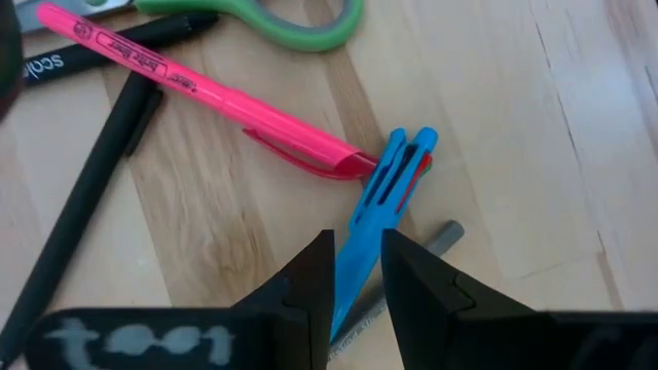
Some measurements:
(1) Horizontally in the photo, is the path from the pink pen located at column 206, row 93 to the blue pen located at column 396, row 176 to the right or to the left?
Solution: Right.
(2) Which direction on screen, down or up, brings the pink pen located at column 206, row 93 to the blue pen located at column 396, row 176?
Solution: Down.
